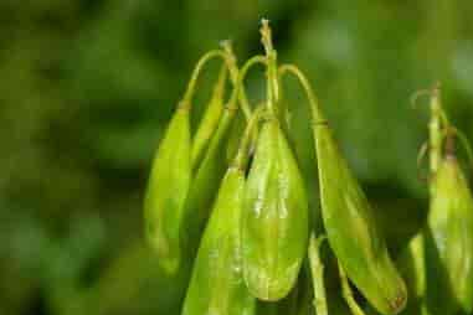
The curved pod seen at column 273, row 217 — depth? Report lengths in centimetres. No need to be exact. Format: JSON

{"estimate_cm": 15}

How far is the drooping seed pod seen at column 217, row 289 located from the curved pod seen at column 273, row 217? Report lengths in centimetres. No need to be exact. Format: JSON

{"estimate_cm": 1}

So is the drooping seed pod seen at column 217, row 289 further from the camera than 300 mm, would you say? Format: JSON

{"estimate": false}

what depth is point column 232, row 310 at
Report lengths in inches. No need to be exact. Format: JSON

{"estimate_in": 6}

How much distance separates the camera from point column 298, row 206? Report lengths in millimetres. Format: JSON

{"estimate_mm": 150}

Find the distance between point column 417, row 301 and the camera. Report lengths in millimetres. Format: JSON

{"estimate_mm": 166}

